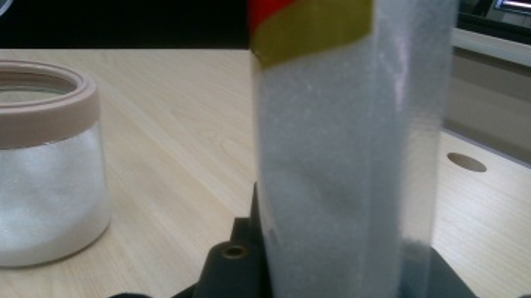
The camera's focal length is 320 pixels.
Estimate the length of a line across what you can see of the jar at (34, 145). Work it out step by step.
Actual size ≈ 11.3 cm
Opposite edges: (34, 63), (34, 263)
Apparent size = 263 − 63 = 200 px
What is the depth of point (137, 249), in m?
0.205
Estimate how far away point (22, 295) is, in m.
0.167
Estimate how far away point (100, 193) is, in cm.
19.4
